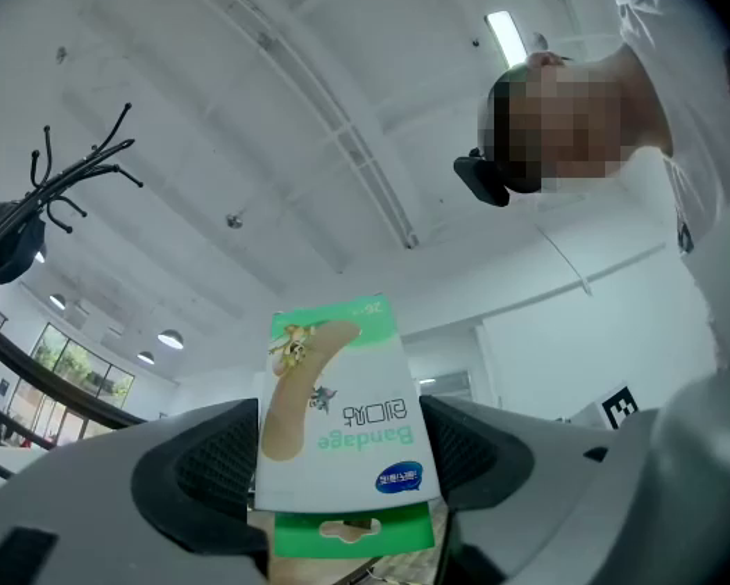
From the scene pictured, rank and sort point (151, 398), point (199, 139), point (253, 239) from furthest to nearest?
point (151, 398) → point (253, 239) → point (199, 139)

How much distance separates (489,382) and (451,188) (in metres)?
3.62

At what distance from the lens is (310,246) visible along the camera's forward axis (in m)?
3.79

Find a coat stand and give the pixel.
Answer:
[18, 213]

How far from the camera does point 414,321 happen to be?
8.980 ft

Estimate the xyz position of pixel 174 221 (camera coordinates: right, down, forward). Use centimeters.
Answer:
(-372.8, -146.9, 310.0)

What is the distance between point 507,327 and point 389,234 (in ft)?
7.76

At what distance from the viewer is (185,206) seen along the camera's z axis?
2.97 m

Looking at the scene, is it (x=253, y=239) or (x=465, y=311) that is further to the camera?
(x=253, y=239)

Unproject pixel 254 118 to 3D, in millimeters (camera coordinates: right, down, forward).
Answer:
(-1389, -2343, 2120)

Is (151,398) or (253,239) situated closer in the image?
(253,239)

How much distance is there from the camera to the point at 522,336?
6.726ft

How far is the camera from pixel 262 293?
480.9 centimetres

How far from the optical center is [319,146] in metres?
2.50

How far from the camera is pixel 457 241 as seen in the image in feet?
10.33

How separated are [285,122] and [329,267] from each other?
2595 mm

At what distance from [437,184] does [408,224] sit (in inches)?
29.48

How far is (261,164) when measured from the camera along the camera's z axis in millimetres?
2633
